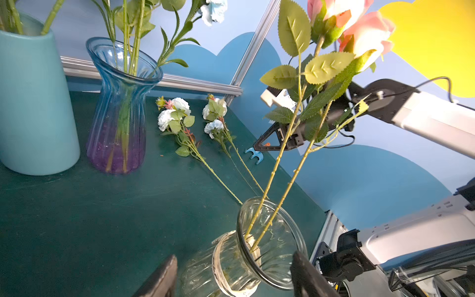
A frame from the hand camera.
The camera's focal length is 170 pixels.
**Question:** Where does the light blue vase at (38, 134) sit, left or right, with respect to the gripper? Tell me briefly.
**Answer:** The light blue vase? left.

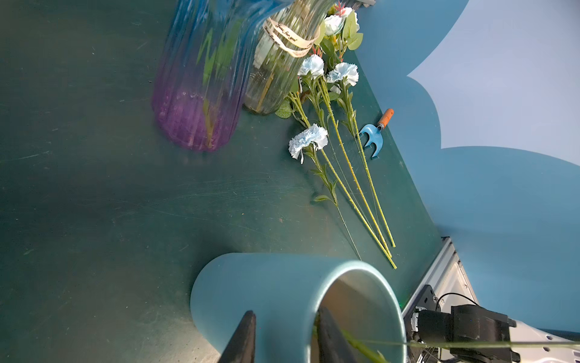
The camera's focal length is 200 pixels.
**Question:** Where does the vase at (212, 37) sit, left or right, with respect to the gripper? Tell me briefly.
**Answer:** The vase at (212, 37)? left.

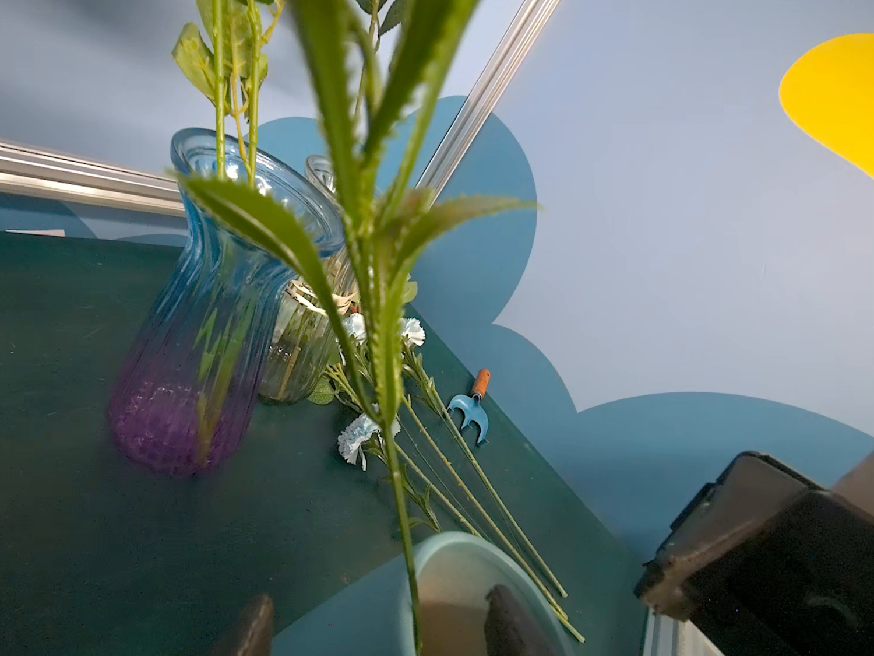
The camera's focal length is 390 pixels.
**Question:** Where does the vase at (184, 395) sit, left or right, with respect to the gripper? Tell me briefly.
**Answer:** The vase at (184, 395)? left.

